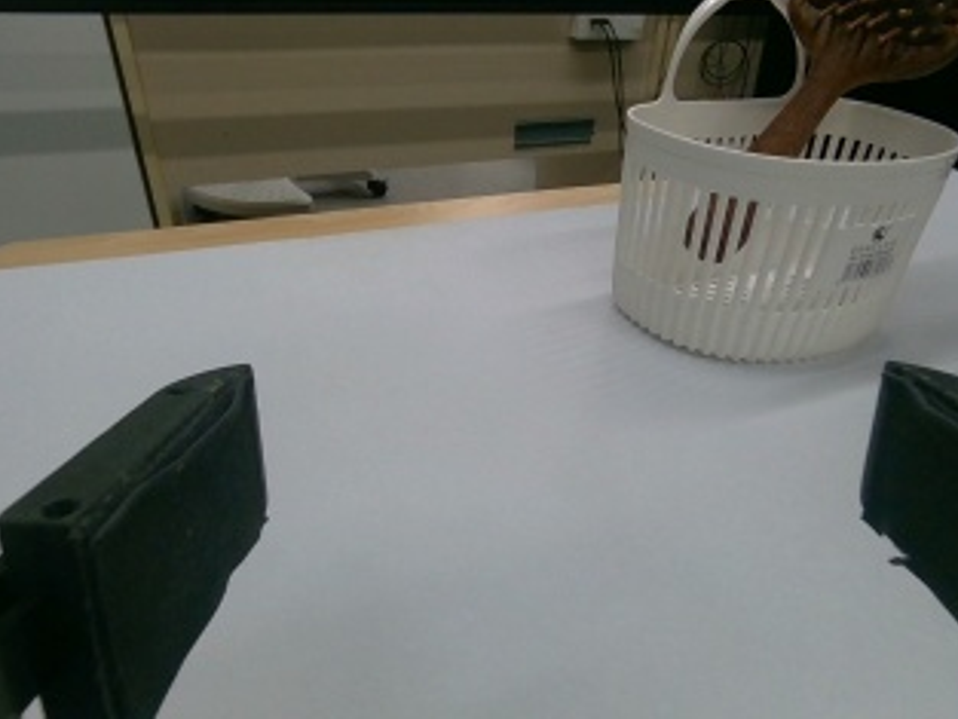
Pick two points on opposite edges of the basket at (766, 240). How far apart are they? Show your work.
Actual size ≈ 14.3 cm
Edges: (628, 119), (907, 258)
Apparent size = √((907 - 628)² + (258 - 119)²) = 312 px
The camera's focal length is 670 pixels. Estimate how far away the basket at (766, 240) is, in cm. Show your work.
Depth = focal length · actual size / apparent size = 670 · 14.3 / 312 = 30.7 cm
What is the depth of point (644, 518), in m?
0.232
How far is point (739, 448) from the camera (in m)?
0.266
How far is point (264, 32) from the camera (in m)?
1.248
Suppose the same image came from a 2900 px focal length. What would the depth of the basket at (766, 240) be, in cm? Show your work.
Depth = focal length · actual size / apparent size = 2900 · 14.3 / 312 = 132.9 cm
